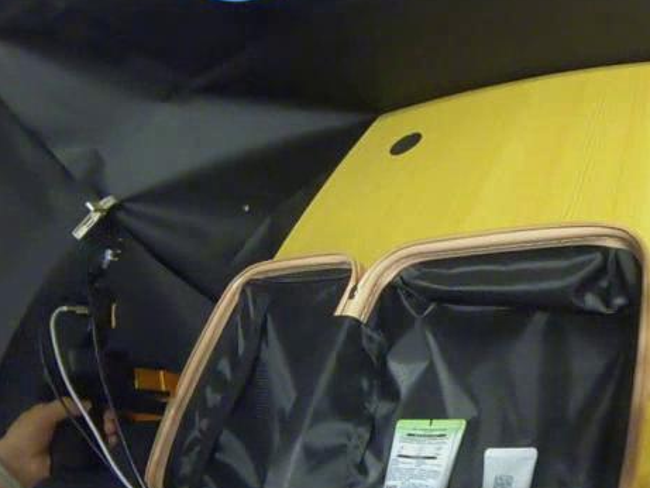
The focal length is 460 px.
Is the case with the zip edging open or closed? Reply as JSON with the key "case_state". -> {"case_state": "open"}
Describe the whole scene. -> A case with a black lining and pinkish-beige edging lies open, with a green-and-white label or packet and a plain whitish one inside it. Behind it is a yellow surface with a dark round spot, surrounded by black sheeting. At the left, a hand is near some cables, below a metal clip on the sheeting.
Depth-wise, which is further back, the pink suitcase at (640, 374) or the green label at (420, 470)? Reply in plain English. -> The green label is farther.
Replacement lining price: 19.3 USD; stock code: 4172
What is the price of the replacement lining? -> The replacement lining costs 19.3 USD.
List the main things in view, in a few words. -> lined case, two labels or packets, yellow surface, black sheeting, metal clip, cables, hand
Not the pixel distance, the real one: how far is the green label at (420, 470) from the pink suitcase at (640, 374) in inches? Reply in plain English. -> I'd say 6.4in.
